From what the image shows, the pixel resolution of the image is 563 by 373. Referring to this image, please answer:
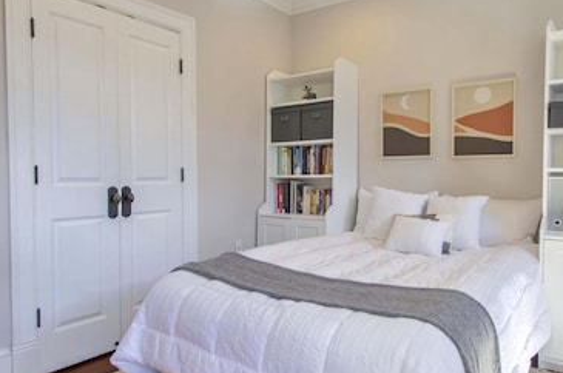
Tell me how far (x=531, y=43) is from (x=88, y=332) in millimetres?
3463

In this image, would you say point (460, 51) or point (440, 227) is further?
point (460, 51)

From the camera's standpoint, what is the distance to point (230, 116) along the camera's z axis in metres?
3.60

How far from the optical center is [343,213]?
3.55 meters

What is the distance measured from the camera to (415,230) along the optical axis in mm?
2522

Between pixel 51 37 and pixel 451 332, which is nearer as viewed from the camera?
pixel 451 332

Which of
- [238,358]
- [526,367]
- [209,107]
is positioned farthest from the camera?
[209,107]

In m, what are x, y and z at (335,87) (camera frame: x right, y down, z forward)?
(0.45, -0.80, 3.47)

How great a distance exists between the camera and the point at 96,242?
274cm

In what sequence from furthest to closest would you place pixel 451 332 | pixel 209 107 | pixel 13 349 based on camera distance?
pixel 209 107, pixel 13 349, pixel 451 332

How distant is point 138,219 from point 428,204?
1.97m

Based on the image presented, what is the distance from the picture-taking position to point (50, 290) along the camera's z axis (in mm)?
2537

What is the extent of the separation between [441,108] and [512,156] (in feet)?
2.14

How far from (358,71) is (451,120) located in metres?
0.96

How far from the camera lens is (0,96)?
7.72 feet

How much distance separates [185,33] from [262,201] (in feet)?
5.02

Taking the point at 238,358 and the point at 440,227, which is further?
the point at 440,227

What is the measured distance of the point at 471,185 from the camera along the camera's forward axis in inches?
123

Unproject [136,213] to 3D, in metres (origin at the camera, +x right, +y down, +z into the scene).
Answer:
(-0.95, 0.18, 2.94)

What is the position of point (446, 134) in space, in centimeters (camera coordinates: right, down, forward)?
(129, -40, 325)

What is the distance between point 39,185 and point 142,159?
66cm

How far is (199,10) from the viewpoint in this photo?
3.34m

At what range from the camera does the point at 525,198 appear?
288 cm
